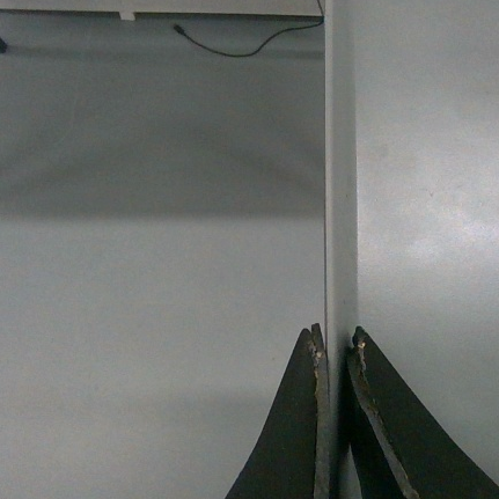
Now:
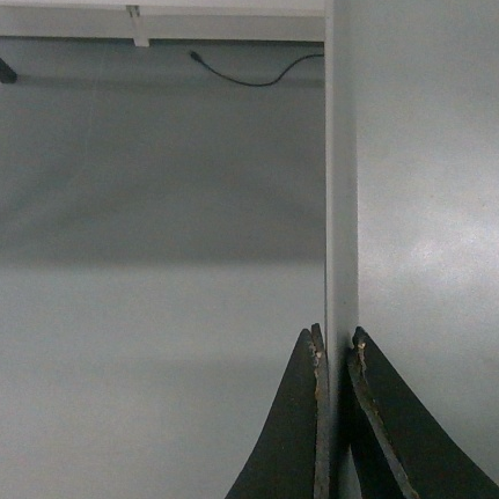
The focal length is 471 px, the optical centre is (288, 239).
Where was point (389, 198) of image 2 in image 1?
moved
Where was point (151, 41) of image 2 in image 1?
[136, 14]
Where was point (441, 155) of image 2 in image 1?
moved
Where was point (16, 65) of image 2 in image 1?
[6, 36]
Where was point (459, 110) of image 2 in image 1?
moved
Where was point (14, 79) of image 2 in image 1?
[4, 49]
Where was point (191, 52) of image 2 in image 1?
[174, 25]
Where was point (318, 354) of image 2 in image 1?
on the gripper
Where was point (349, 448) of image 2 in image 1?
on the gripper
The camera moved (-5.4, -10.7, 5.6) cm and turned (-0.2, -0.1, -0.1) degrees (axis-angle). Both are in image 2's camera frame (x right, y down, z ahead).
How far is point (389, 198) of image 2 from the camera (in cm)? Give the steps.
In image 1: it moved, so can't triangulate
Depth ≈ 11.8 cm
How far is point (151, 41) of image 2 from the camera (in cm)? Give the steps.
In image 1: (136, 14)
Lens distortion: small
Corrected for the turn = (136, 14) rotated by (0.2, 0.1, 0.1) degrees = (137, 12)
Disparity in y = 12 - 41 = -29 px
Pixels from centre = 12 - 239 = -227 px
Depth = (focal length · move down - pixels from centre · move ahead) / disparity = (471 · (-10.7) - (-227) · 5.6) / (-29) = (-5039.7 - (-1271.2)) / (-29) = -3768.5 / (-29) = 129.9 cm
